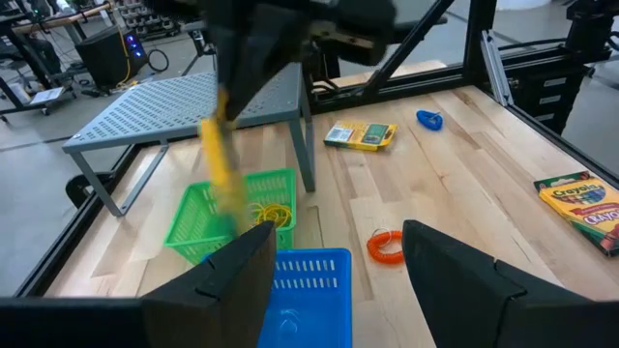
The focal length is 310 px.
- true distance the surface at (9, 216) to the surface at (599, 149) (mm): 3828
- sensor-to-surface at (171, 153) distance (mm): 637
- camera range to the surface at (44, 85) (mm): 3822
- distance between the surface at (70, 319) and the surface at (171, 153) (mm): 658
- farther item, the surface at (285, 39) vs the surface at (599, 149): surface at (599, 149)
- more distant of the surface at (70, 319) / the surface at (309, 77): surface at (309, 77)
